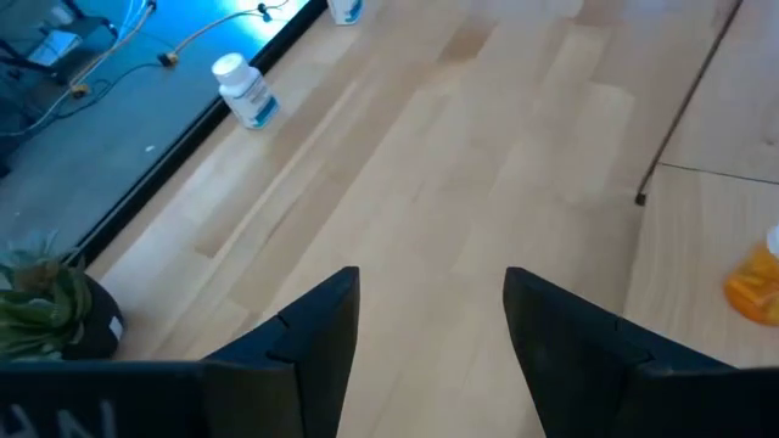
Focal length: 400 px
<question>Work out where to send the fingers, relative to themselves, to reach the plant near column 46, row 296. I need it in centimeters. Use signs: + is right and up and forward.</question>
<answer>-29.1, -10.8, 17.9</answer>
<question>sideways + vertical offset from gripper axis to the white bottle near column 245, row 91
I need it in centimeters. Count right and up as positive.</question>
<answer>-18.9, 4.3</answer>
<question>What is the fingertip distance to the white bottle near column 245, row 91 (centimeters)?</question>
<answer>44.4</answer>
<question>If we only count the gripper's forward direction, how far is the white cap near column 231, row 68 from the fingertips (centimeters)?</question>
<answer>39.1</answer>
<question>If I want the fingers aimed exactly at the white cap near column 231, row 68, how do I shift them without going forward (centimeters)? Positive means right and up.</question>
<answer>-19.9, 6.9</answer>
